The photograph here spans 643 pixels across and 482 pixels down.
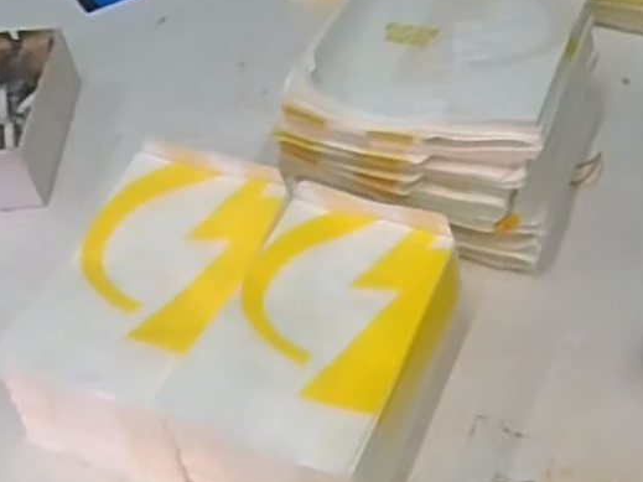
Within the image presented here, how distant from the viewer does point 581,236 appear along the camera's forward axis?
2.240 ft

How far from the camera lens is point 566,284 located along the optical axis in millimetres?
650

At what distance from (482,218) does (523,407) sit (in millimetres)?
131

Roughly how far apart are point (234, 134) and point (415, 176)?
0.206m

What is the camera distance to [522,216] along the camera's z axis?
63.7 centimetres

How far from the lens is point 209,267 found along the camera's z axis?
1.942 ft

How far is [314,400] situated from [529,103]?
0.239 meters

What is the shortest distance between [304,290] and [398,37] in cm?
23.1

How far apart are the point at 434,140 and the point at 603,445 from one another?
222mm

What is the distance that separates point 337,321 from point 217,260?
93mm

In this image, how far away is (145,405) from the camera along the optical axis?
527 millimetres

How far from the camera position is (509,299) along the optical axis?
64.8cm

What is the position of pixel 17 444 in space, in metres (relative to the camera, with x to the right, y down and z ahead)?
(-0.193, 0.131, 0.618)

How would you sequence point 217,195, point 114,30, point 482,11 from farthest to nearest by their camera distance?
point 114,30 → point 482,11 → point 217,195

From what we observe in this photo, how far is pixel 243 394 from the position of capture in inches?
20.57

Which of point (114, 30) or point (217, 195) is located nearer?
point (217, 195)

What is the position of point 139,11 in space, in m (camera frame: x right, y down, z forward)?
(-0.175, -0.222, 0.937)

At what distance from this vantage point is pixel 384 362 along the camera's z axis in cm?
53.2

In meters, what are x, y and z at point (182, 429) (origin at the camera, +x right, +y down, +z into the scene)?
(-0.076, 0.104, 0.528)

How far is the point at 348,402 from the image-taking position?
0.515 m

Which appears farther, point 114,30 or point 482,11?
point 114,30

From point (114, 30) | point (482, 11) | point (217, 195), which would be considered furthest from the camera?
point (114, 30)
